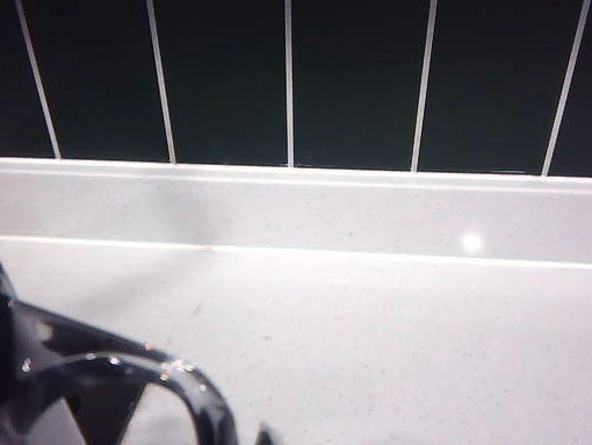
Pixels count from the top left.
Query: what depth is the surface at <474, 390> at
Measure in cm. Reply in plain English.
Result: From where the picture was taken, the surface at <474, 390> is about 24.8 centimetres away.
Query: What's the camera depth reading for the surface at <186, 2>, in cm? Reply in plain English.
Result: Along the camera's viewing axis, the surface at <186, 2> is 29.1 centimetres out.
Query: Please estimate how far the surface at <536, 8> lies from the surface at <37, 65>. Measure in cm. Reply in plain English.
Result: The vector from the surface at <536, 8> to the surface at <37, 65> has a length of 28.0 centimetres.
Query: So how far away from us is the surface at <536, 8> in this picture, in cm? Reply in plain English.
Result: The depth of the surface at <536, 8> is 27.5 centimetres.
